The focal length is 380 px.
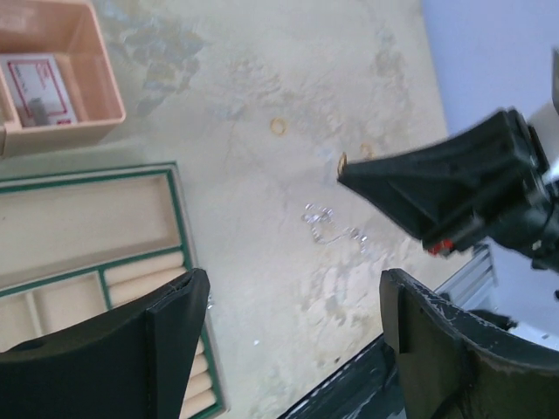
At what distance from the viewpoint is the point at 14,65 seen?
30.5cm

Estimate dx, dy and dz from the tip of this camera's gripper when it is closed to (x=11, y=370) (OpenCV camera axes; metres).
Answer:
(-0.045, -0.004, -0.092)

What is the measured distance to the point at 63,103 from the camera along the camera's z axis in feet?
1.051

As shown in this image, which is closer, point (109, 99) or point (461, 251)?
point (461, 251)

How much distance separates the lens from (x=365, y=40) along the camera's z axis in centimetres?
58.5

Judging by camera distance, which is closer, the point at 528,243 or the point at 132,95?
the point at 528,243

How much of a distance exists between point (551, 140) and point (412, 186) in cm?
8.9

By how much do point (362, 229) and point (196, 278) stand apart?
0.440 m

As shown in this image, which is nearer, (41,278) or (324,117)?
(41,278)

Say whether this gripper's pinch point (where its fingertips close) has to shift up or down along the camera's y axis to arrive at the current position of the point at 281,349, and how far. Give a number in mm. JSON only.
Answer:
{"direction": "down", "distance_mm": 141}

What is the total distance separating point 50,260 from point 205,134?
0.192 meters

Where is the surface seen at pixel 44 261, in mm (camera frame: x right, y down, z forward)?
(-168, 37, 286)

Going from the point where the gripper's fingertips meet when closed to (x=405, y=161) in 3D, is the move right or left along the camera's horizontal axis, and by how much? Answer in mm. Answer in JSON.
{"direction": "right", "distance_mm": 81}

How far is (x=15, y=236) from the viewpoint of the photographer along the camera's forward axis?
0.912 ft

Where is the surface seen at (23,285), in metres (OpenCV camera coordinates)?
(-0.171, 0.051, 0.269)

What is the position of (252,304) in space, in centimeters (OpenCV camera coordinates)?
(-2.9, 10.8, 43.0)

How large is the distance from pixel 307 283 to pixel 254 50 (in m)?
0.294

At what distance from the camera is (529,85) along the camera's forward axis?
24.51 inches

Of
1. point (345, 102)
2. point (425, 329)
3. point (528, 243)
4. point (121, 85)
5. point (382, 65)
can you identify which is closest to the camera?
point (425, 329)

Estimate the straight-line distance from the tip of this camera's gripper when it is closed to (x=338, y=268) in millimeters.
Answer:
376

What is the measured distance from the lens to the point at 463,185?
23.8 centimetres

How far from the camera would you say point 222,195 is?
0.419 m

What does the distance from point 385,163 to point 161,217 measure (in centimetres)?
19.5

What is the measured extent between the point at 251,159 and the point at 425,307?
363 millimetres

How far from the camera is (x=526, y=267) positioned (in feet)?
2.355

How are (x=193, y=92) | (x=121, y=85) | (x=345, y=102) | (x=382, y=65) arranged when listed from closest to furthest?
(x=121, y=85) < (x=193, y=92) < (x=345, y=102) < (x=382, y=65)

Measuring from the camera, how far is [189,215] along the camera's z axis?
395 millimetres
